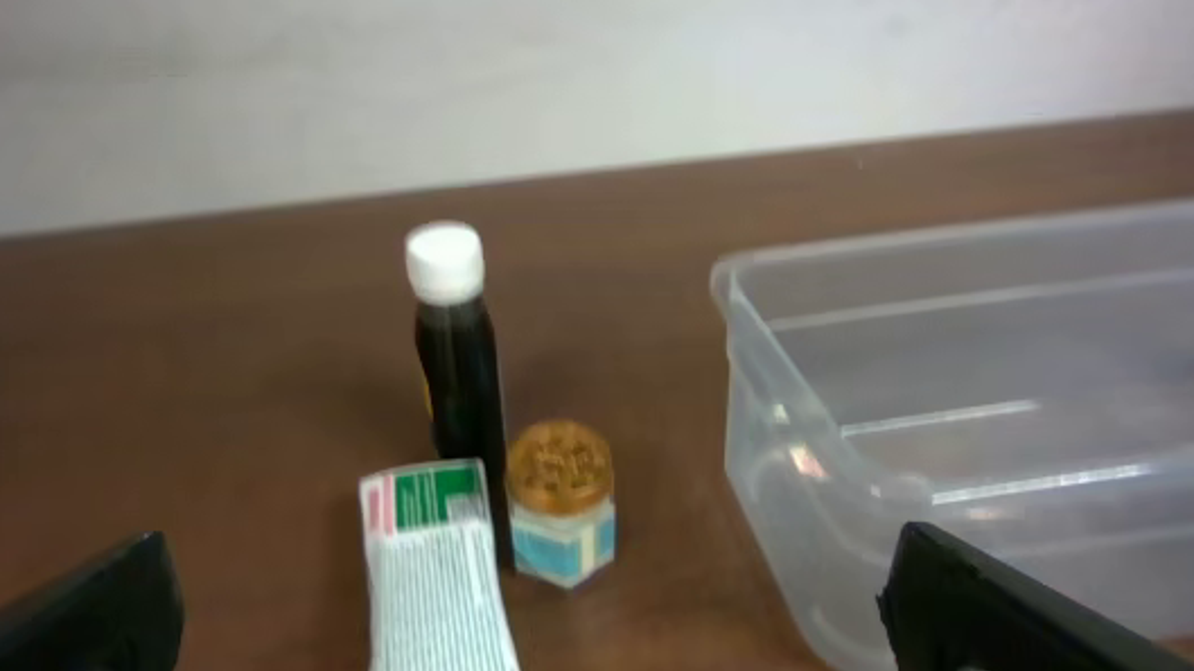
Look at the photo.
For the small gold-lidded jar @ (560,455), the width is 3.5 centimetres.
The overall length of the small gold-lidded jar @ (560,455) works out to 6.1 centimetres.
The actual distance between the dark bottle @ (443,269) and the small gold-lidded jar @ (560,455) is close to 8.2 centimetres.
